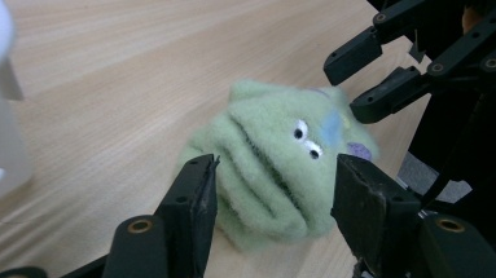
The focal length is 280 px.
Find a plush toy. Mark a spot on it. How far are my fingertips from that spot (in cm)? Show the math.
Where the fingertips would meet: pixel (277, 173), depth: about 11.4 cm
Plush toy: pixel (282, 129), depth: about 12.7 cm
Forward = object depth - fingertip depth = 12.7 - 11.4 = 1.3 cm
Right of the fingertips: about 0.3 cm
Down from the fingertips: about -1.9 cm
Distance = sqrt(forward^2 + right^2 + down^2) = sqrt(1.3^2 + 0.3^2 + (-1.9)^2) = 2.3 cm
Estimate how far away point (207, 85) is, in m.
0.19
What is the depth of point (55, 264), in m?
0.11
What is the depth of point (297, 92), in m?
0.14
